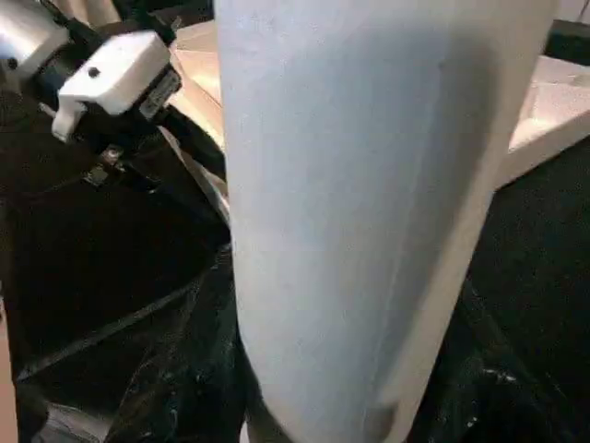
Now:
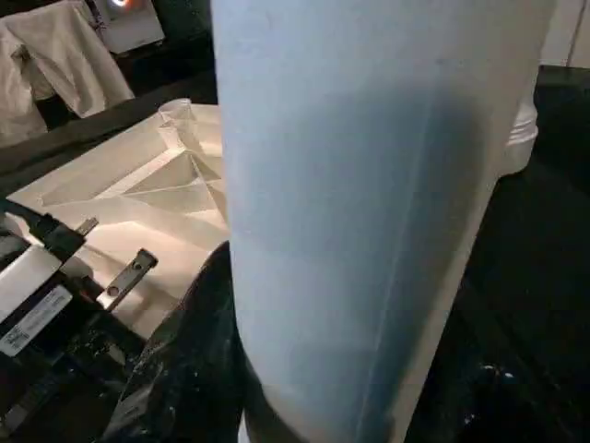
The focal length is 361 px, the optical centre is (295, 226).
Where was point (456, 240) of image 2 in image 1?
on the gripper
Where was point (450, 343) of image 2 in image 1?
on the gripper
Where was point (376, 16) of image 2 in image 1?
out of view
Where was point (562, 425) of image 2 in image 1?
on the gripper
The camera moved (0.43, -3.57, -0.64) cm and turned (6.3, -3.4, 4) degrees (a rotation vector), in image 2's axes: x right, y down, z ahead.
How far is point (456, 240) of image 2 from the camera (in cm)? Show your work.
In image 1: it moves with the camera, so can't triangulate
Depth ≈ 5.5 cm
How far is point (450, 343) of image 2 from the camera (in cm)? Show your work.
In image 1: it moves with the camera, so can't triangulate
Depth ≈ 6.9 cm
